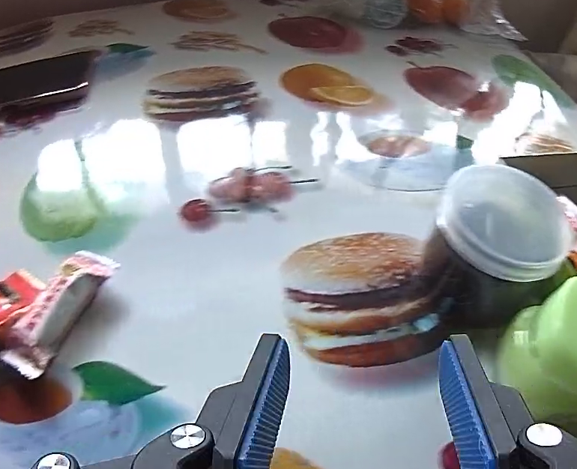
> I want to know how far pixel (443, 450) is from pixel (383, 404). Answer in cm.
3.6
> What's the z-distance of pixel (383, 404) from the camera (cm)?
20.0
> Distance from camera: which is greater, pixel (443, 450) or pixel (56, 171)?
pixel (56, 171)
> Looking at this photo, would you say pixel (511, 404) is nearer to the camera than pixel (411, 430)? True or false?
true
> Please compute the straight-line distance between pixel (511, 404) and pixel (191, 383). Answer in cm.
15.4
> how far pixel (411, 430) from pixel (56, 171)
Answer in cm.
26.9
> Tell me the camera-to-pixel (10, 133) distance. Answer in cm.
31.3
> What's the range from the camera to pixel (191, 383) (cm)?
20.2
